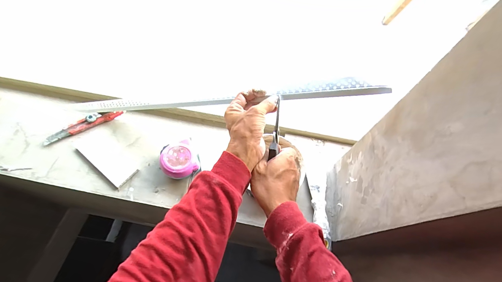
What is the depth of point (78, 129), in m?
0.522
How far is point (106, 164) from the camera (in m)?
0.494
